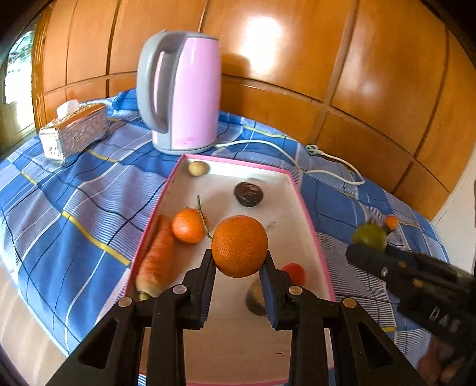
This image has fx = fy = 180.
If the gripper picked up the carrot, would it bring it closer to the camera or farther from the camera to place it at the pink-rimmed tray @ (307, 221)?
farther
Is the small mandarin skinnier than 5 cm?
Yes
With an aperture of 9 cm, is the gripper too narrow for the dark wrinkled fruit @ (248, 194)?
No
